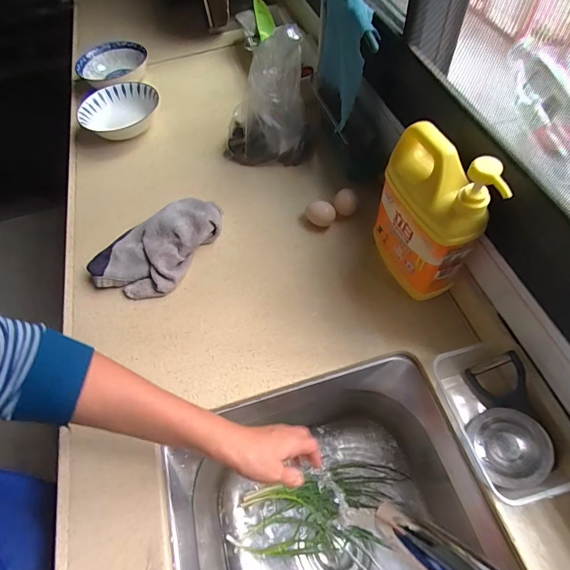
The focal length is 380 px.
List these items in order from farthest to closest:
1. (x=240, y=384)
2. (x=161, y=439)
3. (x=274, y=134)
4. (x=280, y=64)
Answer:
1. (x=274, y=134)
2. (x=280, y=64)
3. (x=240, y=384)
4. (x=161, y=439)

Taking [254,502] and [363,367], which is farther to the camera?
[254,502]

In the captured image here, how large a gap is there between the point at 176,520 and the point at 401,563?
0.342 metres

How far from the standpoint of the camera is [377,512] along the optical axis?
576 millimetres

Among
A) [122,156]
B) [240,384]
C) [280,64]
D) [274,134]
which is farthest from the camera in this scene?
[122,156]

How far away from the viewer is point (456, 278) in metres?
0.541

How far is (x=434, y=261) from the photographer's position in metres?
0.470

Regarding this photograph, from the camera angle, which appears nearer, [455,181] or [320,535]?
[455,181]

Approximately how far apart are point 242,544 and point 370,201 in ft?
1.956

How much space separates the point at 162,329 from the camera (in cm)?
58.8

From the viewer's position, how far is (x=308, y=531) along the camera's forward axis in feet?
1.901

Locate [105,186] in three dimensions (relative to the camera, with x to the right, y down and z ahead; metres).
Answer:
(-0.412, -0.227, 0.862)

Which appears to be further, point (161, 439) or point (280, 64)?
point (280, 64)

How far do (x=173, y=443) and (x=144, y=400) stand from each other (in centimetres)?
5.9

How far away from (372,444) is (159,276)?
45.9cm

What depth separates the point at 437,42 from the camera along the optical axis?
535mm

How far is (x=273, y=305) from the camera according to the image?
60.4 centimetres

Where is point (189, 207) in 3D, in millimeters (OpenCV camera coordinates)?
(-167, -136, 659)

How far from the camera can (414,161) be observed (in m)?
0.473

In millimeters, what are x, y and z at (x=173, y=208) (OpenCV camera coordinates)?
(-197, -135, 663)

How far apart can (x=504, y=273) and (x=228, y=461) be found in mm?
420

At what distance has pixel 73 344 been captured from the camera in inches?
14.47

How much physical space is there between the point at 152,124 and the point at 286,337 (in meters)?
0.581
